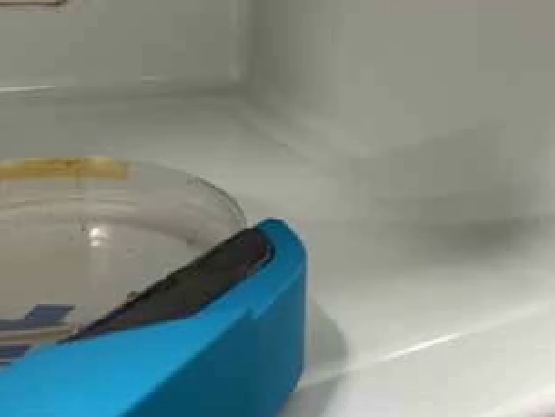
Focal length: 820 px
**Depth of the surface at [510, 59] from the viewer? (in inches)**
9.6 inches

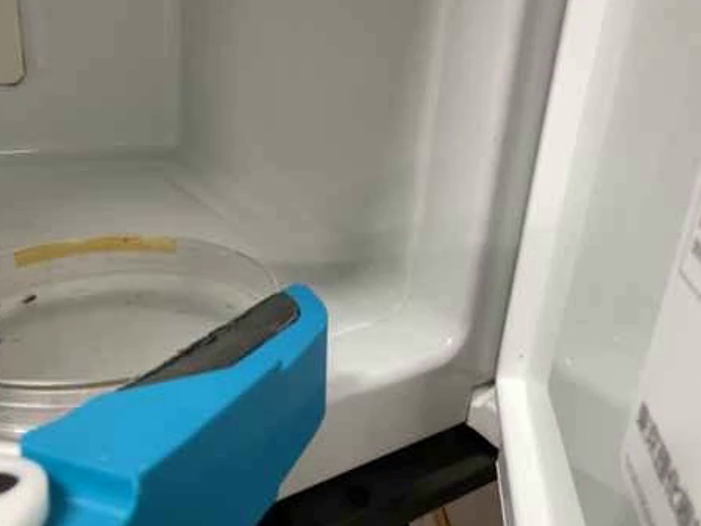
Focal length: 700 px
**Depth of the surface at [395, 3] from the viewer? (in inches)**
9.9 inches

